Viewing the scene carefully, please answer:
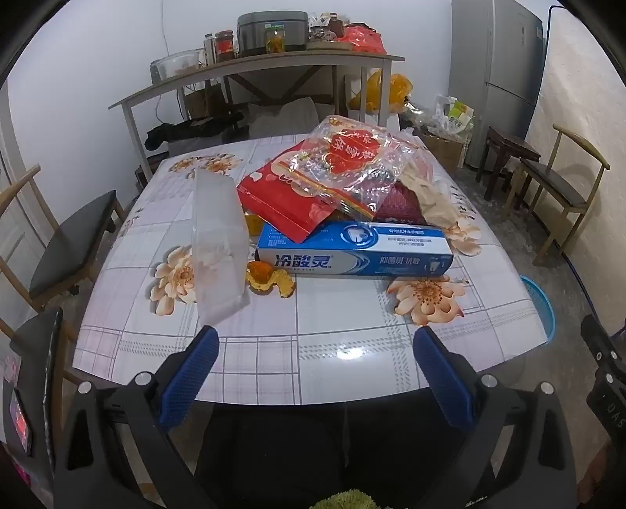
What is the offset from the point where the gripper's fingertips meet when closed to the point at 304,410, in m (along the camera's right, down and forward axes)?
(-0.007, 0.084, 0.040)

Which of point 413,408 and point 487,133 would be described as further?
point 487,133

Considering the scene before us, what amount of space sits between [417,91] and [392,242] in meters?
2.204

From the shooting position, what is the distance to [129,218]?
1.185 feet

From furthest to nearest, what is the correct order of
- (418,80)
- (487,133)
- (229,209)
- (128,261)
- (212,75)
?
(418,80) > (487,133) > (212,75) > (128,261) > (229,209)

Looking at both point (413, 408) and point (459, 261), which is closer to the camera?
point (413, 408)

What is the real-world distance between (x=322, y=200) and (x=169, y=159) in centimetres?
59.0

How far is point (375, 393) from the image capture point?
6.70 inches

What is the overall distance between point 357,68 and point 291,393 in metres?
2.205

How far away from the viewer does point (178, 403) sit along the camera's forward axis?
6.4cm

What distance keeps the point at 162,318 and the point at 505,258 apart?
17.37 inches

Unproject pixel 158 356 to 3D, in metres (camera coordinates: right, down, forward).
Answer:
(-0.152, 0.091, 0.188)

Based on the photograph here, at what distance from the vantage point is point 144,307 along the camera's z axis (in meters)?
0.226

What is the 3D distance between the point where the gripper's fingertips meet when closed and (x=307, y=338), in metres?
0.081

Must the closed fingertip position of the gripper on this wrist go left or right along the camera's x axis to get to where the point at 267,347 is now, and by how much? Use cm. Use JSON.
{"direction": "left", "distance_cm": 3.9}

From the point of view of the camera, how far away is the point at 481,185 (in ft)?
4.445

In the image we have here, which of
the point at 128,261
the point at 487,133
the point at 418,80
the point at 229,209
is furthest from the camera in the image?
the point at 418,80

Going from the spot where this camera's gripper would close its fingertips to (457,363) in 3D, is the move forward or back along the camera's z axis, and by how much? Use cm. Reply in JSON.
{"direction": "back", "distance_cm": 5.8}

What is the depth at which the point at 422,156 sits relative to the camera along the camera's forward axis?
12.29 inches

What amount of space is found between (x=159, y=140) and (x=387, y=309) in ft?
4.144

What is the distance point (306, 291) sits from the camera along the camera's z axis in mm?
240

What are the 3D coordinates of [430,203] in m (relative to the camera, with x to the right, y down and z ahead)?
(0.131, -0.067, 0.240)

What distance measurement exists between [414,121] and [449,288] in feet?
5.314

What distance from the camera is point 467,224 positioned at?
30.5 cm

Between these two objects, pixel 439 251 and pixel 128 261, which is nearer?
pixel 439 251

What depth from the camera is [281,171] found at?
29.1cm

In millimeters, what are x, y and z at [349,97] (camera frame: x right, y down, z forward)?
(290, -1325, 1574)
